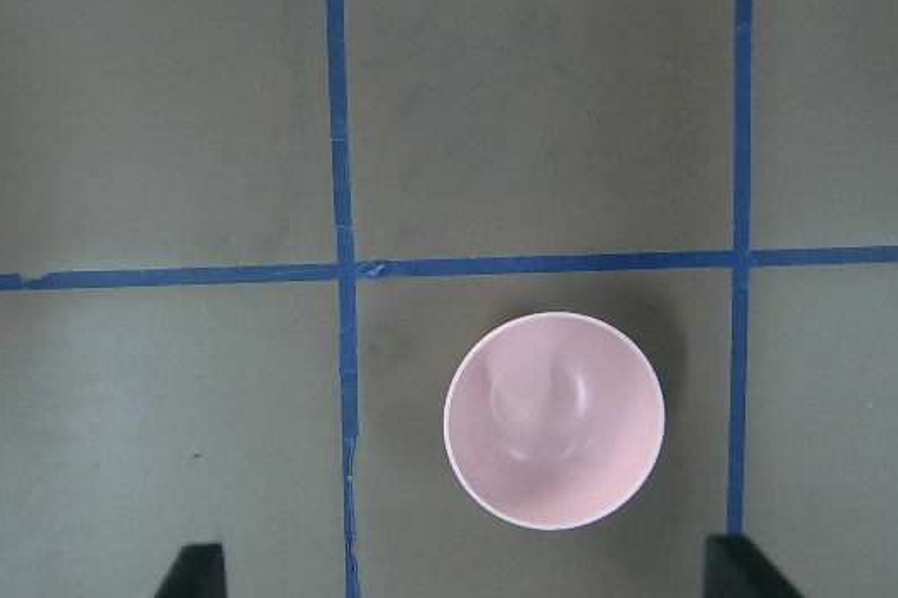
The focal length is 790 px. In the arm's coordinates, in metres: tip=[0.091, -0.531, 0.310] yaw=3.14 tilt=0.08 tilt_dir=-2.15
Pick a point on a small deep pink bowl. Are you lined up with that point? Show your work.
Small deep pink bowl: pixel (551, 419)
Spot straight below the gripper: (405, 352)
Error right in the image: about 0.087 m
Error up in the image: about -0.043 m
Image right, in the arm's axes = (cos(yaw), sin(yaw)) = (cos(3.14), sin(3.14)) = (-1.000, 0.002)
Image up, in the arm's axes = (-sin(yaw), cos(yaw)) = (-0.002, -1.000)
Move = error right * image right + error up * image up = 0.087 * (-1.000, 0.002) + (-0.043) * (-0.002, -1.000) = (-0.087, 0.043) m
New position = tip + move = (0.091, -0.531) + (-0.087, 0.043) = (0.004, -0.488) m
Length of the move = sqrt((-0.087)^2 + 0.043^2) = 0.097 m
Lined up (within 0.02 m)? 0.097 >= 0.02, so no
